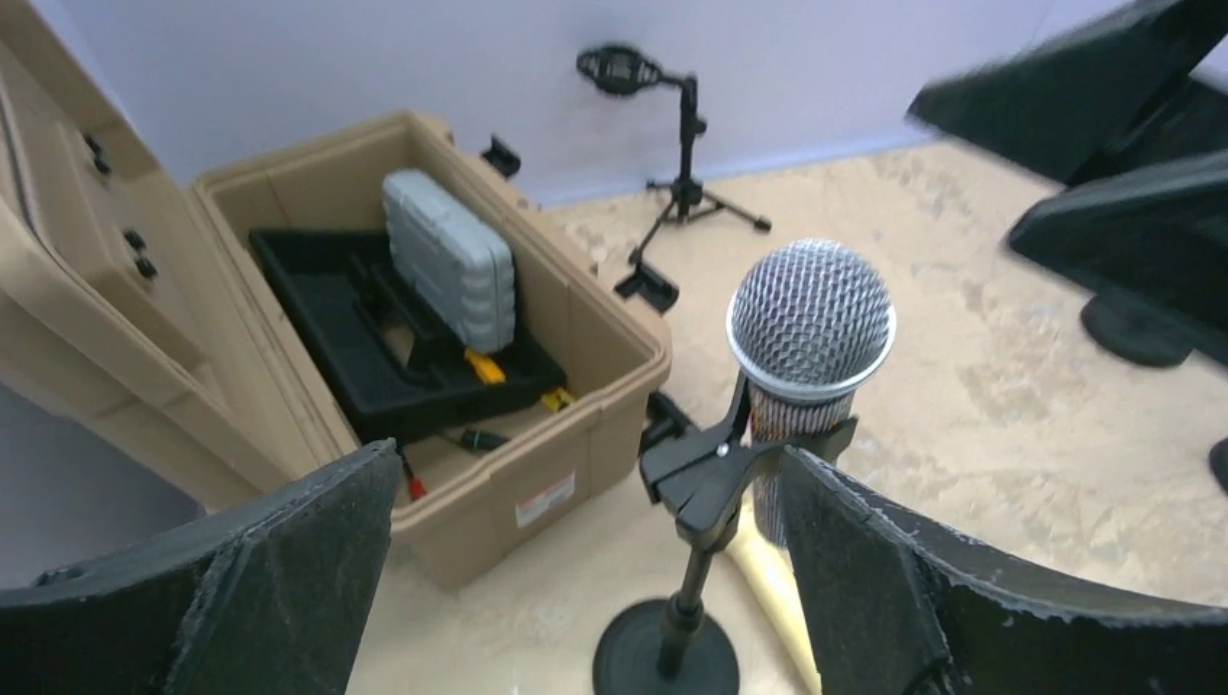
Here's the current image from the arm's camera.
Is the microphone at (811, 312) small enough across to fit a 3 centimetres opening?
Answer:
no
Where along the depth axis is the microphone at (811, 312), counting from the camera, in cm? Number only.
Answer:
18.9
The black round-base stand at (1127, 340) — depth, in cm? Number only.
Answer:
68.5
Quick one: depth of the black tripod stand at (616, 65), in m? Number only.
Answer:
0.705
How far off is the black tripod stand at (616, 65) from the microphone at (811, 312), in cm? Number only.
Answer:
60.8
